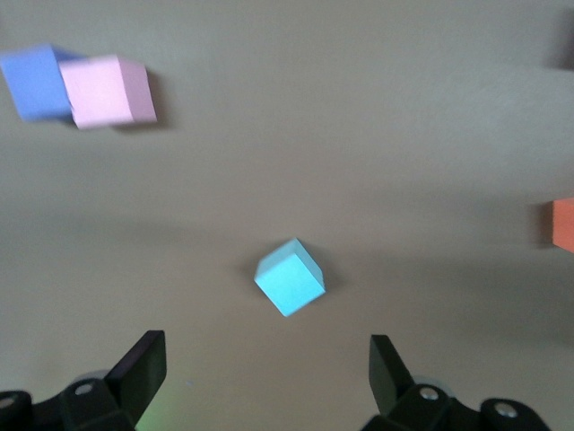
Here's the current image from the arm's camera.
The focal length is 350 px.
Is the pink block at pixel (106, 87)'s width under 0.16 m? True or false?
true
